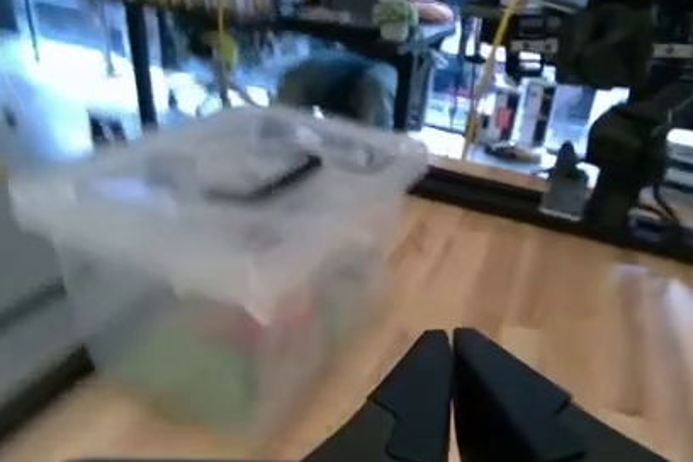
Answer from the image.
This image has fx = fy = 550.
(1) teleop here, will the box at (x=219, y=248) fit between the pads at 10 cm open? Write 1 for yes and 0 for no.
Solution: 0
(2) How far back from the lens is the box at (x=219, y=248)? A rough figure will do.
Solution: 12 in
